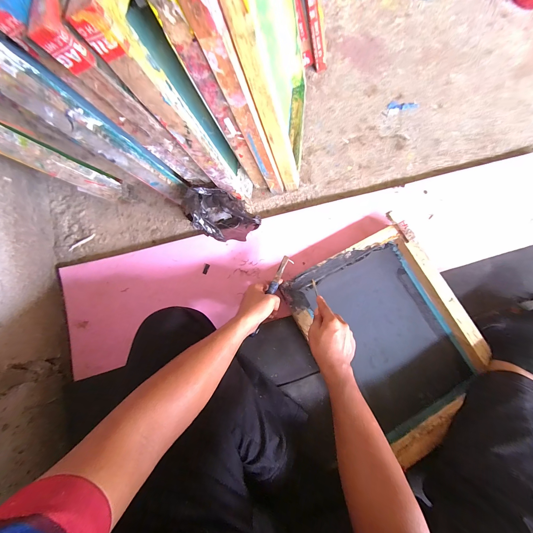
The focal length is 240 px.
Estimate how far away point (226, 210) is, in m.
0.509
